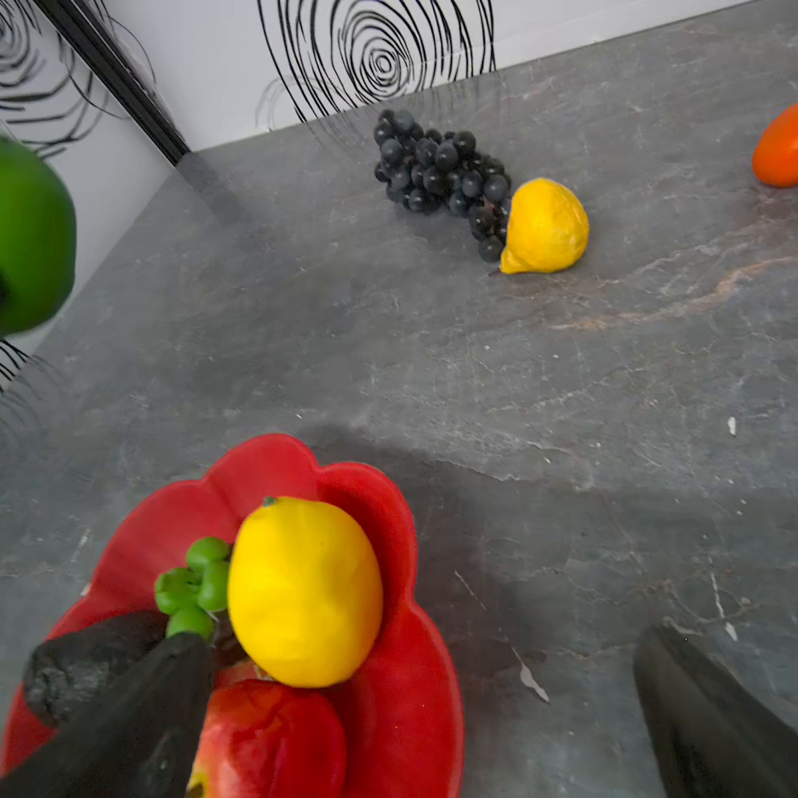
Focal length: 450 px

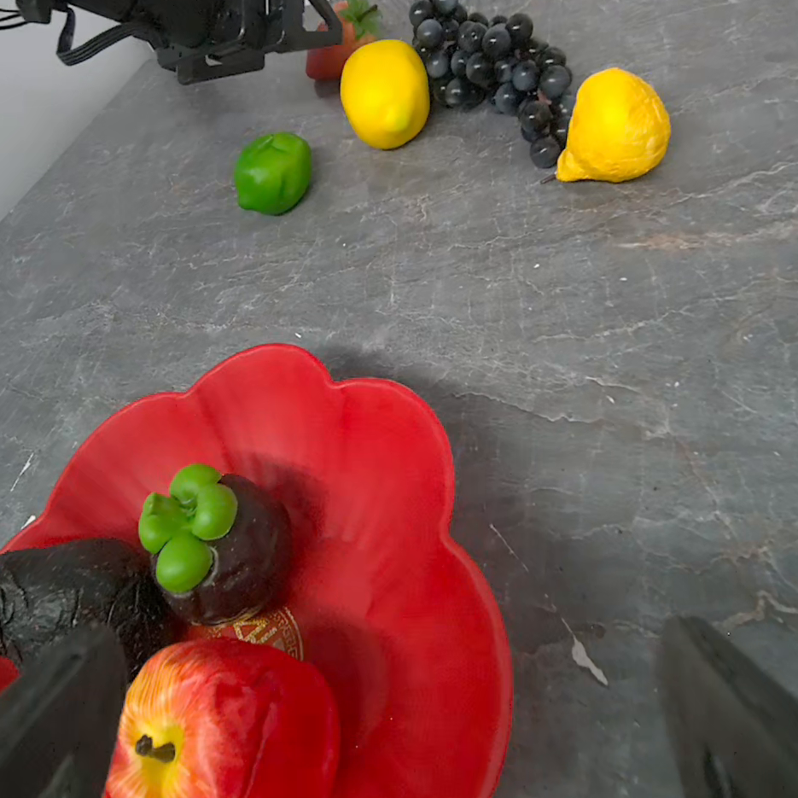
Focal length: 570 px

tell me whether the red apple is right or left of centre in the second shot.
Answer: Left.
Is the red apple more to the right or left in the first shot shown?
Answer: Left.
